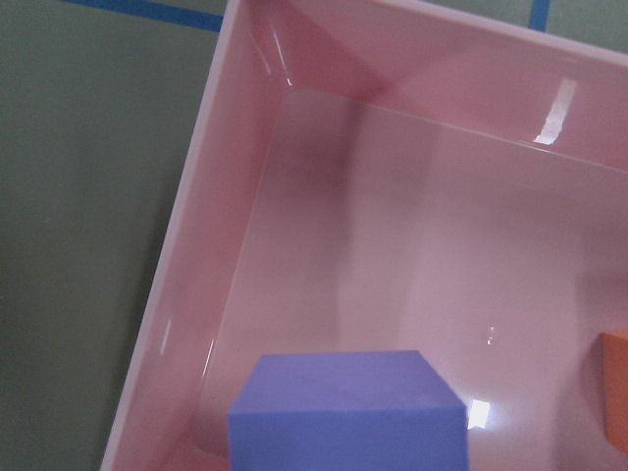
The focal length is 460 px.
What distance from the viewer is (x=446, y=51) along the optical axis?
18.5 centimetres

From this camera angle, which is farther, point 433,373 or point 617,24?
point 617,24

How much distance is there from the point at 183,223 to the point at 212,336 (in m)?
0.106

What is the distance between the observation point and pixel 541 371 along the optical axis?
262mm

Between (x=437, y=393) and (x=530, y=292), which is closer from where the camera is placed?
(x=437, y=393)

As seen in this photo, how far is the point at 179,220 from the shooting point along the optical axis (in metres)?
0.172

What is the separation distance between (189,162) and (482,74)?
12.8cm

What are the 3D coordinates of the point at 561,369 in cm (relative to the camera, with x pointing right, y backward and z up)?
(14.3, -26.2, -7.6)

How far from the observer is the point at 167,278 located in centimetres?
17.4

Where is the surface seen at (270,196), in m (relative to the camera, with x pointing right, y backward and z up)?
(-0.026, -0.270, 0.024)

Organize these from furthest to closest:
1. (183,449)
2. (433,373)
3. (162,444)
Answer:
1. (183,449)
2. (162,444)
3. (433,373)

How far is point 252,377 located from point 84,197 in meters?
0.193

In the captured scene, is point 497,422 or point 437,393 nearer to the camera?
point 437,393

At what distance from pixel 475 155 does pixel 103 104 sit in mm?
223

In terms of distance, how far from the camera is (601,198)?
0.858ft

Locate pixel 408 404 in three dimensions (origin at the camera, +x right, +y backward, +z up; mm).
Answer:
(24, -114, -42)

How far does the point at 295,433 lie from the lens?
11.2 centimetres

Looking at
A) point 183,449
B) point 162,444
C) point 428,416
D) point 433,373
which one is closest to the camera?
point 428,416

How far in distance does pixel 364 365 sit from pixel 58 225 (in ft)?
0.719

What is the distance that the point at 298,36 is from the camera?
209mm

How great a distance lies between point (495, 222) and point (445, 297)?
0.052 metres

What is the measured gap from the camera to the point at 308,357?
0.156 m

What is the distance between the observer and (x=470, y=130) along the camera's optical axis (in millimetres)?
263
